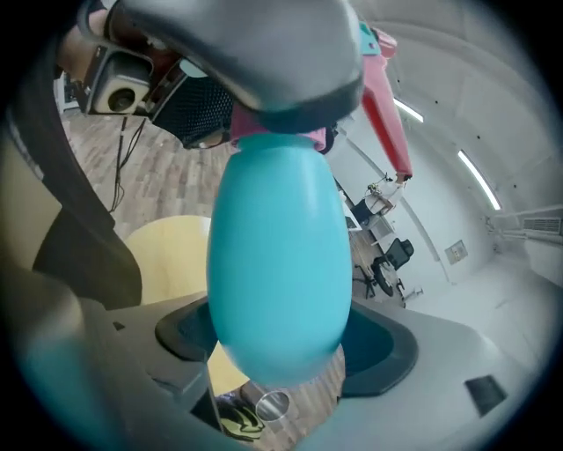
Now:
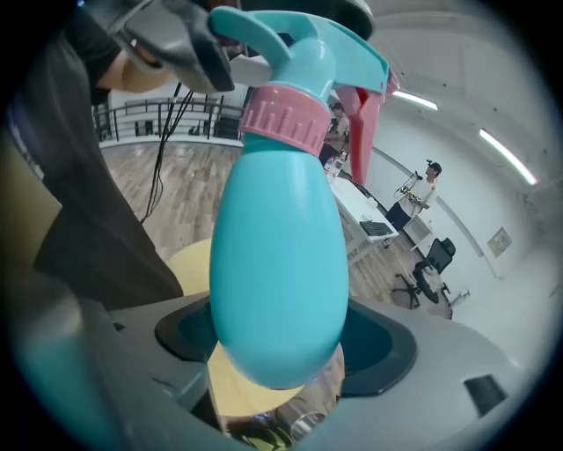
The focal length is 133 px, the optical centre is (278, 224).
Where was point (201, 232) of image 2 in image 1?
[165, 208]
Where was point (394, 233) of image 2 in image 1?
[357, 228]
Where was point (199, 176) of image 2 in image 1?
[168, 146]
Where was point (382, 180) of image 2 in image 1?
[351, 173]
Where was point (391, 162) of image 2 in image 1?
[366, 161]
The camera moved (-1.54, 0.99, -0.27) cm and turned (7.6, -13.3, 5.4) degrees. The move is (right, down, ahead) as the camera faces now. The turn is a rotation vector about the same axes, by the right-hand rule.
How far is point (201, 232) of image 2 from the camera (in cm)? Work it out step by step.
Match in image 1: (165, 208)
Lens distortion: too large to triangulate
Depth ≈ 149.3 cm
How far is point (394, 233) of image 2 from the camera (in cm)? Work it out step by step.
Match in image 1: (357, 228)
Lens distortion: too large to triangulate
Depth ≈ 109.4 cm
